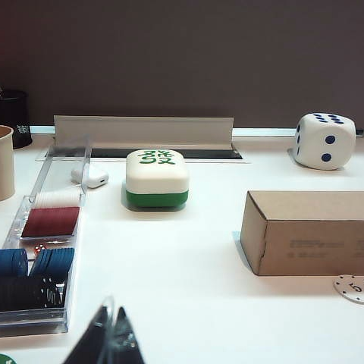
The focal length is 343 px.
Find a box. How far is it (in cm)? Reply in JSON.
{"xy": [312, 231], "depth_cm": 33.7}
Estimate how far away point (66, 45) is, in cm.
66.7
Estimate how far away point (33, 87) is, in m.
0.708
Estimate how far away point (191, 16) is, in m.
0.642
